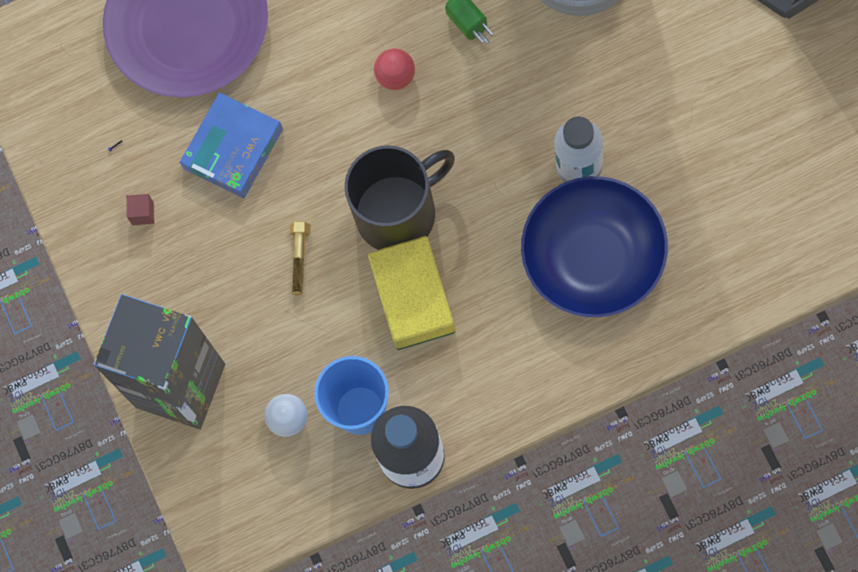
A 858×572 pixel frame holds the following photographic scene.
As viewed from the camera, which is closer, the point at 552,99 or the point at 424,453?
the point at 424,453

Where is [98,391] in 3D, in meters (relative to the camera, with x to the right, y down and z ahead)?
(-0.471, 0.150, 3.150)

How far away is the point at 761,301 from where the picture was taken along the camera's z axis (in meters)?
2.23

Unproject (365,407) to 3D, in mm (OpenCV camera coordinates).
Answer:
(-63, 122, 2222)

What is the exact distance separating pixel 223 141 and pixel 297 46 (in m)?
0.14

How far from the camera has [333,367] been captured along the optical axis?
7.085 feet

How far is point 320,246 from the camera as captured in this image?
7.460 ft

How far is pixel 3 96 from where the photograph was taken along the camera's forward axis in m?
2.34

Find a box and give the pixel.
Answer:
(160, 361)

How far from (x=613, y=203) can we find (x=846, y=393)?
941mm

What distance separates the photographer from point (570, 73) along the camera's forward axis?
2.30 meters

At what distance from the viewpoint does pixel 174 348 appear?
2051mm

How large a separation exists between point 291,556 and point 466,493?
0.90 meters

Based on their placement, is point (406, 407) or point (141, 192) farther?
point (141, 192)

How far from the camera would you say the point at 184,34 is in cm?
234.1

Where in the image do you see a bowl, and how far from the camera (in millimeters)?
[594, 247], 2248 millimeters

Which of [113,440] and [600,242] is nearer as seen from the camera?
[600,242]

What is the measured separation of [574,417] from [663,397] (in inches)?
35.42

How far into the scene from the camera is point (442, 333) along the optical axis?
87.63 inches
